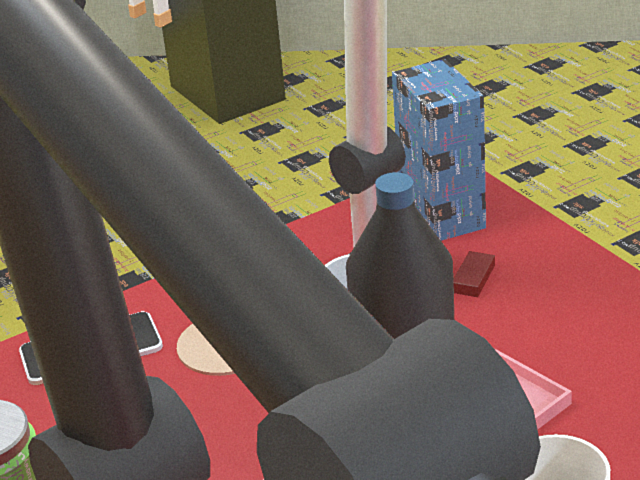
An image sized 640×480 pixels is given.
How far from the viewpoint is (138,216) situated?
77.9cm

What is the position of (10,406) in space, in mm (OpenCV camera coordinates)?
(-269, 145, 1235)

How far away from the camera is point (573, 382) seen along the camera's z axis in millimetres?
1381

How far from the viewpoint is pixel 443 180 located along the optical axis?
1559 mm

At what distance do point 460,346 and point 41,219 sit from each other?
14.89 inches

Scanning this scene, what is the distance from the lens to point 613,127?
142.67 inches

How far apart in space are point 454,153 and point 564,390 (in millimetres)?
320

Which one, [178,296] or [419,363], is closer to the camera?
[419,363]

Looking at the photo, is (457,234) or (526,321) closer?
(526,321)

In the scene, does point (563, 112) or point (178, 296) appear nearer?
point (178, 296)

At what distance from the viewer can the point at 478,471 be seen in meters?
0.68

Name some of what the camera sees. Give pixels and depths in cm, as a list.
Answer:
- box [442, 145]: 153.4 cm

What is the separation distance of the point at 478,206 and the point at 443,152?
0.298ft

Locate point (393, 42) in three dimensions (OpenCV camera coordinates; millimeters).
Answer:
(211, -568, 4087)

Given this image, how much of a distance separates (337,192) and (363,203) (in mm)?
2014

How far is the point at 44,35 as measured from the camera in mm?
847

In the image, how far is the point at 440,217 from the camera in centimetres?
158.4

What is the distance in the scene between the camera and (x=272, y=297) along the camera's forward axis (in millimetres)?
728
